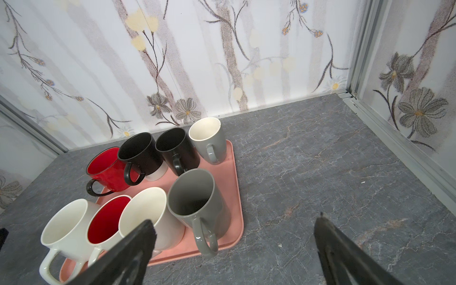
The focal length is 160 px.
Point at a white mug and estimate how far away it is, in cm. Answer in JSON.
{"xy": [146, 207], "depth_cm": 30.1}
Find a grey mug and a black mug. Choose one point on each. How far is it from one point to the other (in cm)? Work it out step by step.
Grey mug: pixel (211, 137), depth ≈ 35.7 cm
Black mug: pixel (181, 146), depth ≈ 37.9 cm
Gap across the image ≈ 7.7 cm
Depth gap = 37.9 - 35.7 = 2.2 cm
Total distance = sqrt(gap across the image^2 + depth gap^2) = sqrt(7.7^2 + 2.2^2) = 8.0 cm
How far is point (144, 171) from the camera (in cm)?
40.6
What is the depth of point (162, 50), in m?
0.50
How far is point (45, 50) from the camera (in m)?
0.48
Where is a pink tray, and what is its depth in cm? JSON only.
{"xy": [224, 171], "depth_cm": 41.0}
